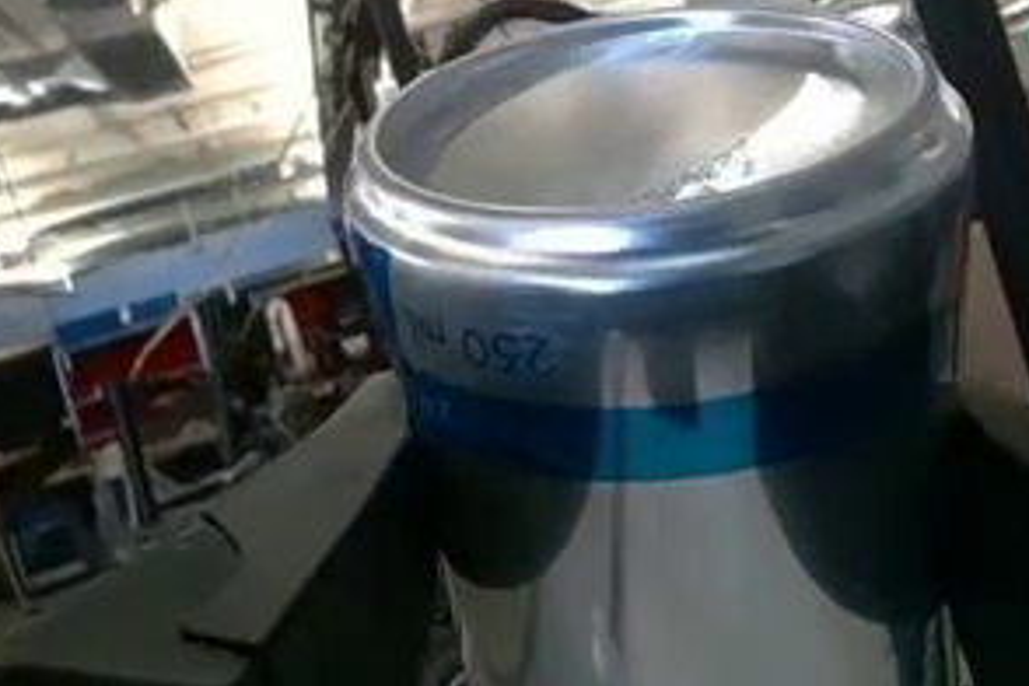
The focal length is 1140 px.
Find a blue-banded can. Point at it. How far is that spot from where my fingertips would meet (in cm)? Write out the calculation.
Where the fingertips would meet: pixel (705, 437), depth ≈ 11.0 cm
Blue-banded can: pixel (666, 558), depth ≈ 8.4 cm
Forward = object depth - fingertip depth = 8.4 - 11.0 = -2.6 cm
Right of the fingertips ≈ -0.5 cm
Down from the fingertips ≈ 0.5 cm
Straight-line distance = sqrt(forward^2 + right^2 + down^2) = sqrt((-2.6)^2 + (-0.5)^2 + 0.5^2) = 2.7 cm
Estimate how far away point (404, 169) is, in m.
0.09
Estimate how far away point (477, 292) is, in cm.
8.1
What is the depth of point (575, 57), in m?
0.11
